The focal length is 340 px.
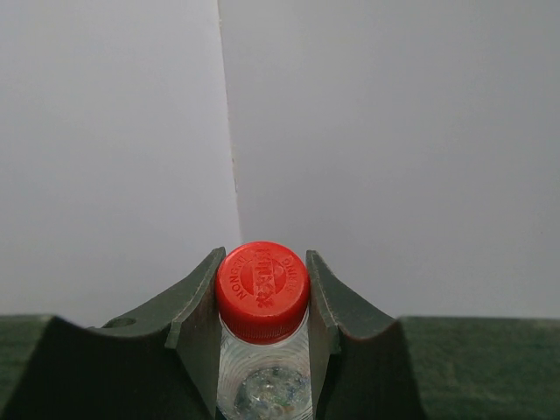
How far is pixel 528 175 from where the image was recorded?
372 millimetres

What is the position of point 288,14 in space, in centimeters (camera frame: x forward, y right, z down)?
(48.9, 0.8, -28.7)

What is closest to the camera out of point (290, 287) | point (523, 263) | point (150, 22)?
point (290, 287)

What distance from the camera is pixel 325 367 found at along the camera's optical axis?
0.250 feet

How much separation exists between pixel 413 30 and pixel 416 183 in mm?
185

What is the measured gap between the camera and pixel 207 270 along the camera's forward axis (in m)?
0.115

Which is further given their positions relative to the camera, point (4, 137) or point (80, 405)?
point (4, 137)

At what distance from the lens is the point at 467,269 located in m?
0.426

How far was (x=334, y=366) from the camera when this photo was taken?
2.59 inches

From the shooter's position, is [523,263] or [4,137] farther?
[523,263]

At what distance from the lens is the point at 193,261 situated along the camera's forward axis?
51.9 cm

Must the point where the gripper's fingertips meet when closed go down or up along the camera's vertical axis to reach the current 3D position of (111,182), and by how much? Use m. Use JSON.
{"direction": "up", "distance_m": 0.057}

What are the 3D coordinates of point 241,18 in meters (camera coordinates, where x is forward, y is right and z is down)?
(0.533, -0.066, -0.306)

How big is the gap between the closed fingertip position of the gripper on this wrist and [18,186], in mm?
309

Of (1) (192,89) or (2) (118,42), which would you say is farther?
(1) (192,89)

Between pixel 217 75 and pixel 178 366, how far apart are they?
0.546m

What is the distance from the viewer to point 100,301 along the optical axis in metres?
0.400

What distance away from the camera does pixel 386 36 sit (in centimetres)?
42.5

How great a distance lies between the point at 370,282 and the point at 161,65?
42.0 cm

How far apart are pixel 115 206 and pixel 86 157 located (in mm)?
64

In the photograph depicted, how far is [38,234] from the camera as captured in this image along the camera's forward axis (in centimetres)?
34.4

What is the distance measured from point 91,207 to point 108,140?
0.268 ft

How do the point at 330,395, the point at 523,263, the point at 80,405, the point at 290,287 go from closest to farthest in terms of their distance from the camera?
the point at 80,405
the point at 330,395
the point at 290,287
the point at 523,263

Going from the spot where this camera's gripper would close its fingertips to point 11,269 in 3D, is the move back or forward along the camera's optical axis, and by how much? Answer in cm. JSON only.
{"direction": "forward", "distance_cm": 17.8}

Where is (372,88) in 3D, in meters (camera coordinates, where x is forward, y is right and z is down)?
(0.445, 0.117, -0.164)

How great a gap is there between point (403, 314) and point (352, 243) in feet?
0.403

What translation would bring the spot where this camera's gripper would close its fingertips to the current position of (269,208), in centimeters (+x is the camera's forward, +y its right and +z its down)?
(42.8, -1.6, -2.8)
